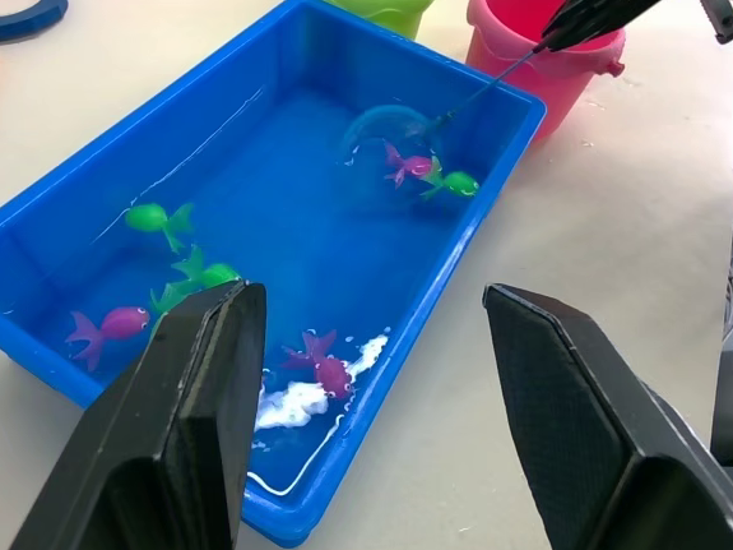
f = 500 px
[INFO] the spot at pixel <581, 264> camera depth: 355 mm.
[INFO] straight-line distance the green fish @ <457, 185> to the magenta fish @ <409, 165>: 35 mm.
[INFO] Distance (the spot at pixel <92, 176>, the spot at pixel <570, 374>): 242 mm.
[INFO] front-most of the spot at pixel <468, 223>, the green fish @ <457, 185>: The spot at pixel <468, 223>.
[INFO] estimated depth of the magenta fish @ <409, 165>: 341 mm.
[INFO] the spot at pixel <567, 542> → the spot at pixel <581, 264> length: 317 mm.
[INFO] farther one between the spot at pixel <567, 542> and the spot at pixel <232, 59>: The spot at pixel <232, 59>.
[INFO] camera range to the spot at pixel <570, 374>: 67 mm.
